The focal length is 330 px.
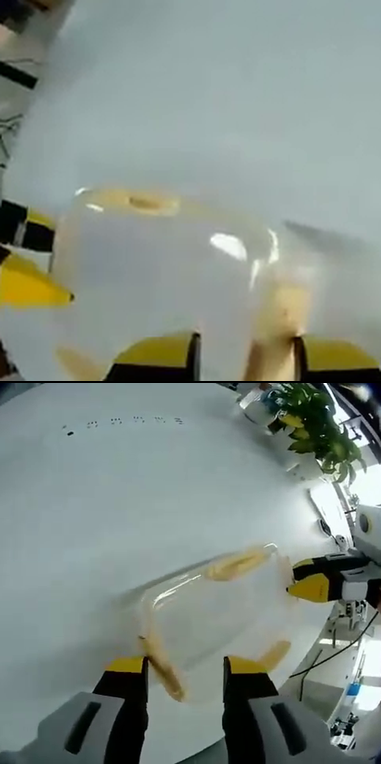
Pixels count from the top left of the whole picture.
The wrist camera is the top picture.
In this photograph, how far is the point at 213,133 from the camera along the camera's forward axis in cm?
25.7

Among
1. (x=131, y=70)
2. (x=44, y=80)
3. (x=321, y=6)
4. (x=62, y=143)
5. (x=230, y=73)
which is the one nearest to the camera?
(x=321, y=6)

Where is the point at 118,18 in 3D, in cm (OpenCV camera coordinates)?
(-12.1, -26.8, 46.8)

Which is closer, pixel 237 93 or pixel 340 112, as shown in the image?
pixel 340 112

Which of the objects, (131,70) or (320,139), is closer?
(320,139)

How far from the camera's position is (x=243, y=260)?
0.654ft

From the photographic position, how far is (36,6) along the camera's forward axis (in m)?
4.186

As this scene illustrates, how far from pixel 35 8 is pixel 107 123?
538.3 cm

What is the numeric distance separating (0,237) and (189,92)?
0.656ft

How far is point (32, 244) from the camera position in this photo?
23.6cm

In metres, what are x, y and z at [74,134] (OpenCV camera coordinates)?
(-0.160, -0.075, 0.435)

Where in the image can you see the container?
(166, 257)

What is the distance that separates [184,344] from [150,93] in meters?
0.279

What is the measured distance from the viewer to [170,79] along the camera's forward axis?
31.7cm

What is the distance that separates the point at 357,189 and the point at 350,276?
0.161 feet

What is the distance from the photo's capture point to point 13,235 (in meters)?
0.227

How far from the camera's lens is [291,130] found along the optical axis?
0.688ft

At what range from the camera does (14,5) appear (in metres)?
4.247
